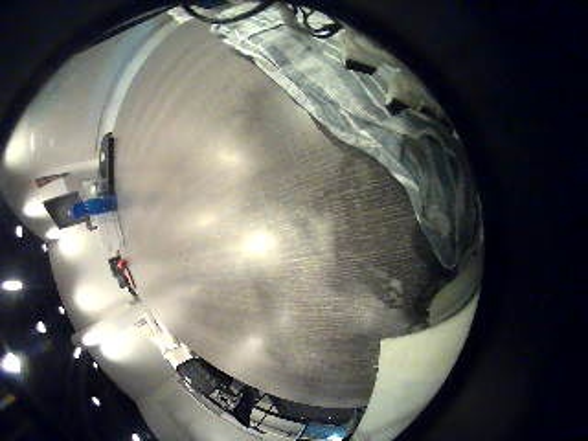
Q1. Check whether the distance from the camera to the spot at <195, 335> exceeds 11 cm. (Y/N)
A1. Y

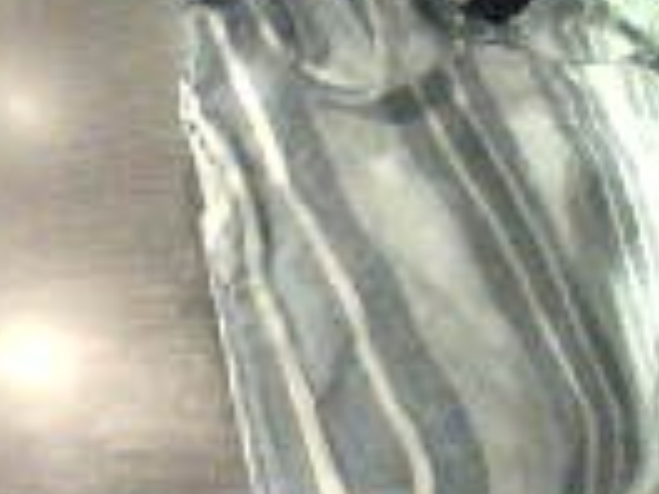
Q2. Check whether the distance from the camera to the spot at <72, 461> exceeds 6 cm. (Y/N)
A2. Y

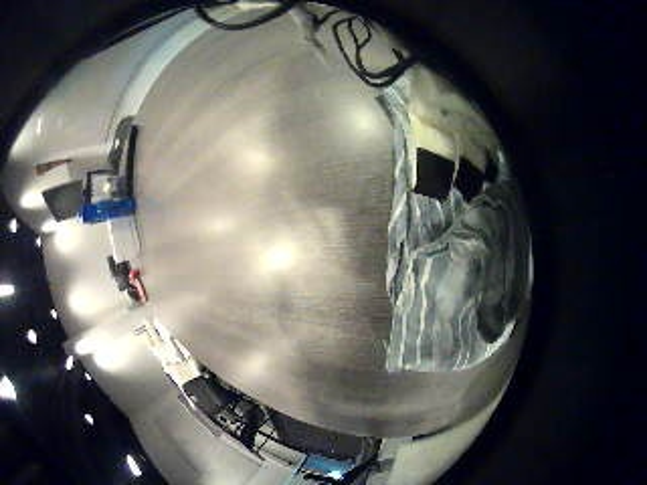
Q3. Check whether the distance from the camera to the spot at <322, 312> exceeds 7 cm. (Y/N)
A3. Y

